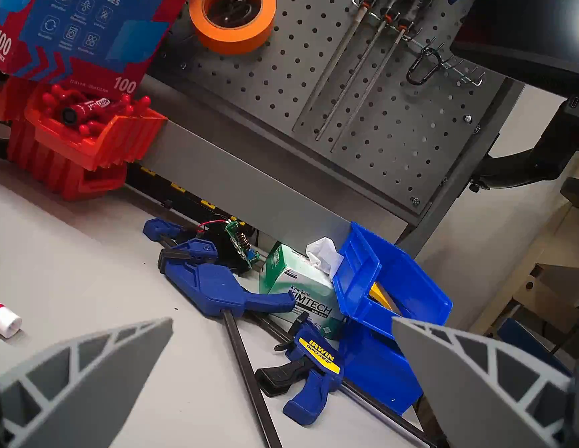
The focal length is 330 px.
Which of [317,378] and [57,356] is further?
[317,378]

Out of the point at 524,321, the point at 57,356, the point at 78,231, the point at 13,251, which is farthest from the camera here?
the point at 524,321

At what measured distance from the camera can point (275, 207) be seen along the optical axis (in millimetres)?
496

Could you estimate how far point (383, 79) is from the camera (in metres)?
0.479

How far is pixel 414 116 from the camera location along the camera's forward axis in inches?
19.35

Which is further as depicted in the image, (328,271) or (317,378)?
(328,271)

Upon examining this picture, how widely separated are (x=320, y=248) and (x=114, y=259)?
278 millimetres

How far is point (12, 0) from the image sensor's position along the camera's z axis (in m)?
0.246

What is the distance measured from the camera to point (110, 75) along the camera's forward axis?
369 millimetres

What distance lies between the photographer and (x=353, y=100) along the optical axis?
48.7 cm

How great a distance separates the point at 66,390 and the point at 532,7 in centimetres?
42.5

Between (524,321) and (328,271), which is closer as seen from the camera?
(328,271)

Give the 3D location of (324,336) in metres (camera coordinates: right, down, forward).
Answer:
(0.050, 0.162, 0.457)

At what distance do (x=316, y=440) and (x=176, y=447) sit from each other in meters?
0.135

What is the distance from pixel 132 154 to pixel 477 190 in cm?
54.1

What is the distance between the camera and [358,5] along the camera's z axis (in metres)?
0.449

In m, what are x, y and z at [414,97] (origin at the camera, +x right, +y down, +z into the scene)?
(0.191, -0.195, 0.484)

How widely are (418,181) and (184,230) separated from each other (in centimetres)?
37.9

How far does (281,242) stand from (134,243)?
217 mm

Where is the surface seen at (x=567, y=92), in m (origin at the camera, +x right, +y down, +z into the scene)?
(0.249, -0.119, 0.251)

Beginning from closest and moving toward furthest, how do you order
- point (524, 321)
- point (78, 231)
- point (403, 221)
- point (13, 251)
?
point (13, 251) < point (78, 231) < point (403, 221) < point (524, 321)

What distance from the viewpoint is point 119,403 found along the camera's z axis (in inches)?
3.07

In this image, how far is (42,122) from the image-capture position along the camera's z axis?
1.042 ft
